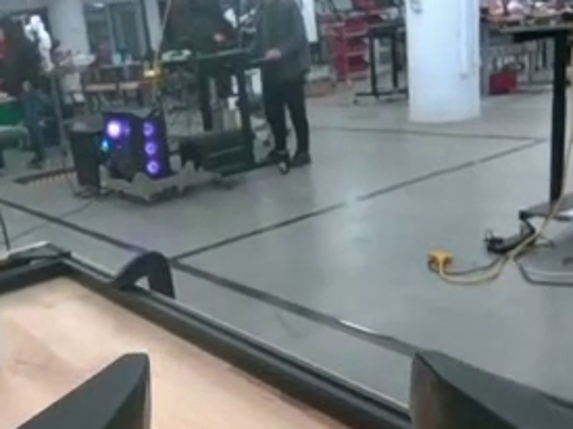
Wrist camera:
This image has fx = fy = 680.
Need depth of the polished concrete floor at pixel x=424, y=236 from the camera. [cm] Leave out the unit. 372.2
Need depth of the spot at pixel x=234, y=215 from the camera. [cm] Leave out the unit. 449.1
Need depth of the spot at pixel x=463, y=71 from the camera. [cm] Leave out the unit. 593.3
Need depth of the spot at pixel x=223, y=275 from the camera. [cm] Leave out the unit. 342.0
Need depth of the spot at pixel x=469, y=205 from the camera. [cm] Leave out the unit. 419.3
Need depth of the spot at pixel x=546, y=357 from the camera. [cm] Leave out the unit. 236.9
